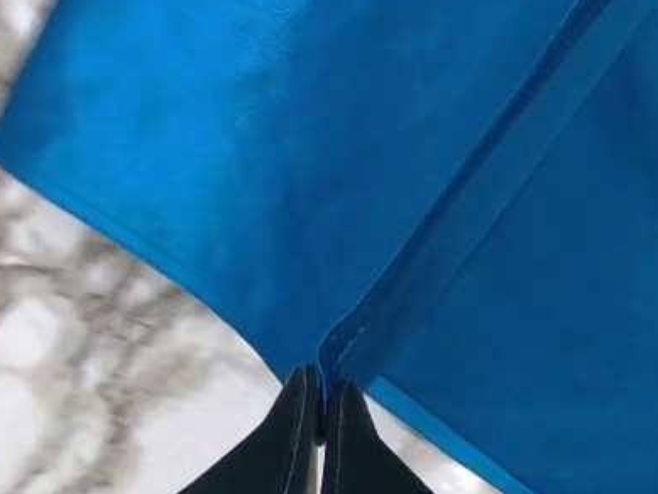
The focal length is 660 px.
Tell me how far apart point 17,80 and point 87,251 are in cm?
6.0

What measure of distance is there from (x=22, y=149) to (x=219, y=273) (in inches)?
3.08

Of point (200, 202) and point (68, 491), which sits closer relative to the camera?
point (200, 202)

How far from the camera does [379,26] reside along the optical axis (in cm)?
20.7

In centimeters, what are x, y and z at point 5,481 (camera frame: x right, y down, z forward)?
(-12.8, 9.3, 25.9)

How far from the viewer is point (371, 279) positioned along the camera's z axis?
217 millimetres

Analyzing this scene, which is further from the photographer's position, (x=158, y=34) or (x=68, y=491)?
(x=68, y=491)

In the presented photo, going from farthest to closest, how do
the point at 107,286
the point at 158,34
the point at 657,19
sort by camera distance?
the point at 107,286, the point at 158,34, the point at 657,19

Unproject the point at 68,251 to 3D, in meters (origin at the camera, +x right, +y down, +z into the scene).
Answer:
(-0.092, 0.002, 0.241)

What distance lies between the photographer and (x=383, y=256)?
0.22m

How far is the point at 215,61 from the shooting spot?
216 mm

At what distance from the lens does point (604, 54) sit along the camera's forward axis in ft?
0.65

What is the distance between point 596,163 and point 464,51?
0.05 meters

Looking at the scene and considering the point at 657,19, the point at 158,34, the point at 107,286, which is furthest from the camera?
the point at 107,286

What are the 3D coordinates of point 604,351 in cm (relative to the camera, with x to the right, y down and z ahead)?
(9.0, 3.4, 20.9)

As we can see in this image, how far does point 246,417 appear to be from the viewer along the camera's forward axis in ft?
0.78

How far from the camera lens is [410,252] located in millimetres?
214

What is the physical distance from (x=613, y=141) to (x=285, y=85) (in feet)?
0.34

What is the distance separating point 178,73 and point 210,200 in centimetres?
4.1

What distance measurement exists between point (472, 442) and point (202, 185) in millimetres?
126

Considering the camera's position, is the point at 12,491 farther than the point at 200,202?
Yes

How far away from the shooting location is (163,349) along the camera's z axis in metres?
0.24

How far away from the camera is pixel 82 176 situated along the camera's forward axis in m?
0.23
